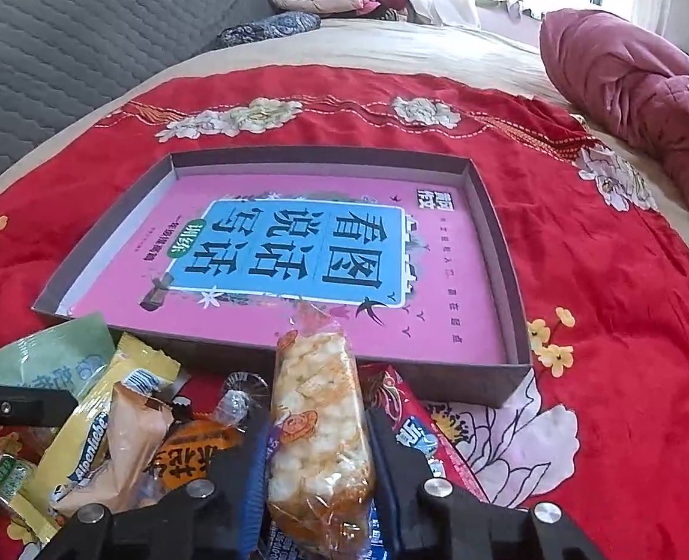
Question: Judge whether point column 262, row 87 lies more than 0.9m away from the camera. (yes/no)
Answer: No

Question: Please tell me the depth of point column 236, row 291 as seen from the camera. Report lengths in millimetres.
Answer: Point column 236, row 291 sits about 230mm away.

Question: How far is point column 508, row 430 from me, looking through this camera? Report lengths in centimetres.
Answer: I'd say 16.2cm.

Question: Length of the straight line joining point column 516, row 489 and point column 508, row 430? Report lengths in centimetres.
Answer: Estimated: 3.2cm.

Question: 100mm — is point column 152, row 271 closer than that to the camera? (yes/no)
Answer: No

